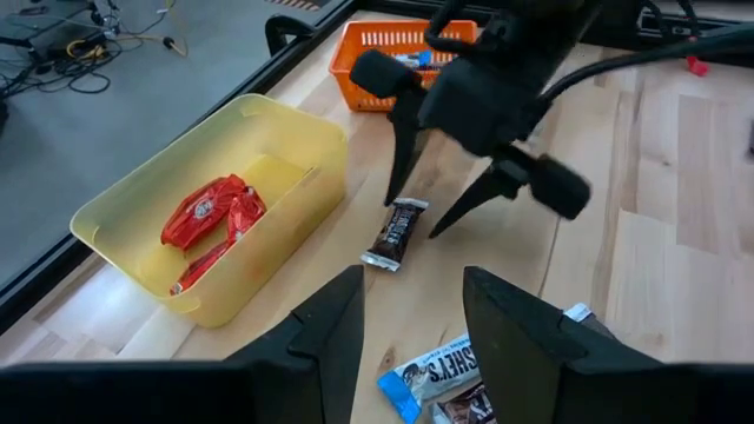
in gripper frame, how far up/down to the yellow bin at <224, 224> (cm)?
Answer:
Down: 6.6 cm.
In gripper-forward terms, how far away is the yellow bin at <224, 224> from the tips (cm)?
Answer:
About 21.5 cm.
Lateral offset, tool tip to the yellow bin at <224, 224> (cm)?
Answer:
Left: 14.8 cm.
